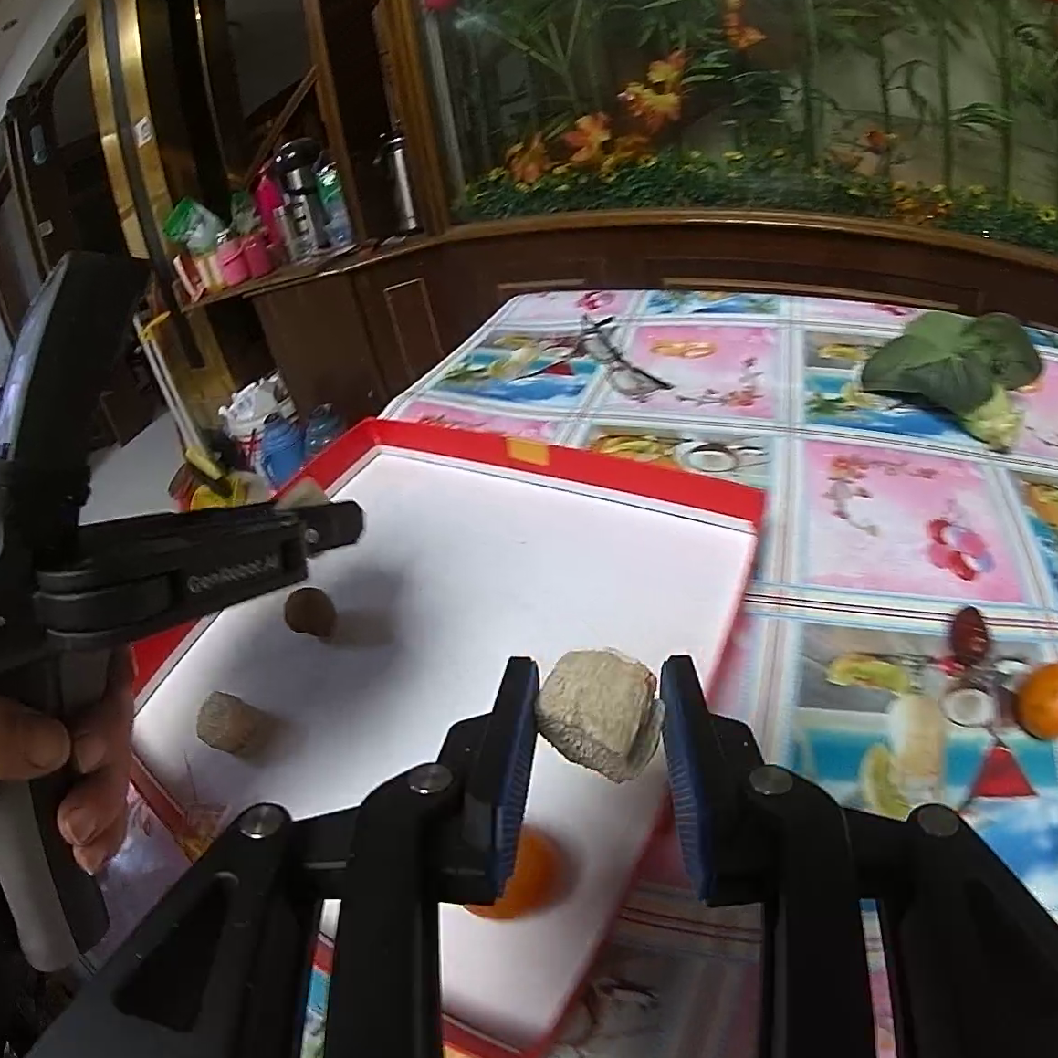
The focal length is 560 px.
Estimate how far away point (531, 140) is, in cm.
102.0
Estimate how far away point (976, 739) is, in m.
0.169
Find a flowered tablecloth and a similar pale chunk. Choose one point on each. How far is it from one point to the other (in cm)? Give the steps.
Flowered tablecloth: at (922, 497), depth ≈ 27.3 cm
Similar pale chunk: at (596, 727), depth ≈ 9.7 cm
Difference in the image plane ≈ 18.8 cm
Depth difference = 27.3 - 9.7 = 17.6 cm
Total distance = √(difference in the image plane² + depth difference²) = √(18.8² + 17.6²) = 25.8 cm
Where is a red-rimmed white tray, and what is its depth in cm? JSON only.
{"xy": [747, 503], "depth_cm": 25.4}
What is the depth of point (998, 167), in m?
0.750
